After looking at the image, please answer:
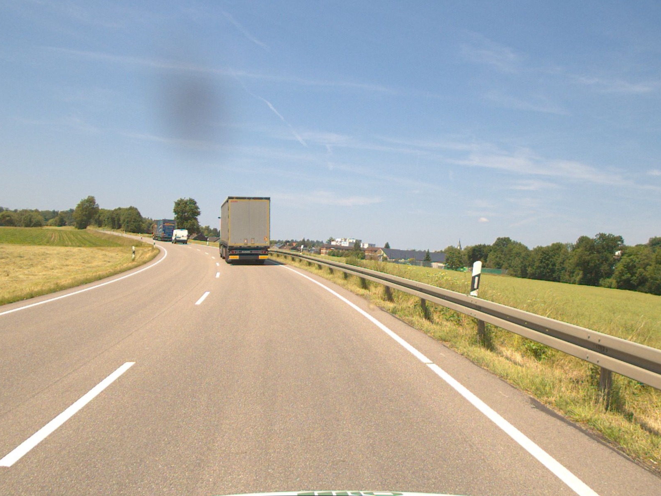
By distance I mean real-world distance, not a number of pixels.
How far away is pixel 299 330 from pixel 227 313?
3.04 m

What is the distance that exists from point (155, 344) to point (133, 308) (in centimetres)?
579

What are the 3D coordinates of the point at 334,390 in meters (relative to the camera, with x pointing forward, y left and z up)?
(6.94, -0.04, -1.41)

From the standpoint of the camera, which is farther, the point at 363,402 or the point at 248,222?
the point at 248,222

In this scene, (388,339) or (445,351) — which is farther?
(388,339)

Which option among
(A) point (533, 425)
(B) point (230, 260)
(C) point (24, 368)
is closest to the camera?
(A) point (533, 425)

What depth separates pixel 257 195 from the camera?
1563 inches

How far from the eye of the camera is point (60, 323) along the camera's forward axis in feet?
41.0

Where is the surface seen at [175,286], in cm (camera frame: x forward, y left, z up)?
(2311, 539, -127)

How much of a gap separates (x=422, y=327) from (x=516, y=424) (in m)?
6.25

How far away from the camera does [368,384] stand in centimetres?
729

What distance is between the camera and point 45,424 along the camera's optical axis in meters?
5.68

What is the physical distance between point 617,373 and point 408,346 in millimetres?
3901

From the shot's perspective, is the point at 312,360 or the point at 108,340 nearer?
the point at 312,360

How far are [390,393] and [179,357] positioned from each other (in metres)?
3.32

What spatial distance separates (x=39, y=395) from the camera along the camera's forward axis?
6.63 metres

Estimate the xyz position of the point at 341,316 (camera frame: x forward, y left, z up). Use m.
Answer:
(13.88, -0.22, -1.36)

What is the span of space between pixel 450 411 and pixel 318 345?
404 cm

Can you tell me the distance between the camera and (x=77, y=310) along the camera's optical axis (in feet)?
49.3

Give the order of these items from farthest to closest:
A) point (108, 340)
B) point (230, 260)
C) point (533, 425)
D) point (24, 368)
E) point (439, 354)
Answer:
point (230, 260) → point (108, 340) → point (439, 354) → point (24, 368) → point (533, 425)

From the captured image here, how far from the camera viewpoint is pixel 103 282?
79.8 feet

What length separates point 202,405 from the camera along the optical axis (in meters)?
6.34

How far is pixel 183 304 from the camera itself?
1645 centimetres
